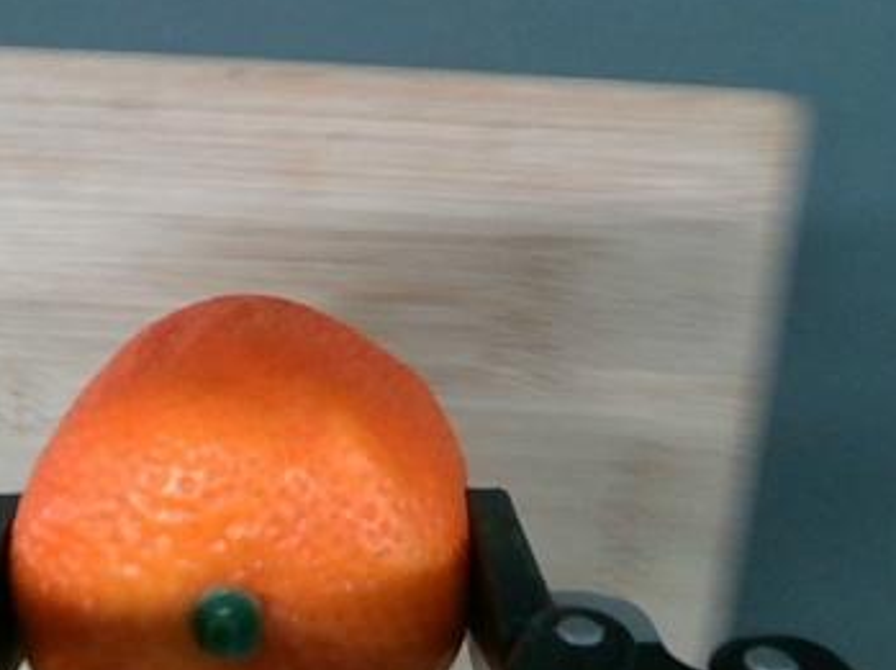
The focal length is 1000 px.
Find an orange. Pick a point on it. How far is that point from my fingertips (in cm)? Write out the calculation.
Where the fingertips would meet: at (250, 577), depth ~ 16.4 cm
Orange: at (240, 537), depth ~ 12.1 cm
Ahead = object depth - fingertip depth = 12.1 - 16.4 = -4.3 cm
Right of the fingertips ~ 0.1 cm
Down from the fingertips ~ -2.1 cm
Total distance = sqrt(ahead**2 + right**2 + down**2) = sqrt((-4.3)**2 + 0.1**2 + (-2.1)**2) = 4.8 cm
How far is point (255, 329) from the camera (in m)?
0.146
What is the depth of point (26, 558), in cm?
13.0
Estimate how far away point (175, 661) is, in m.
0.121
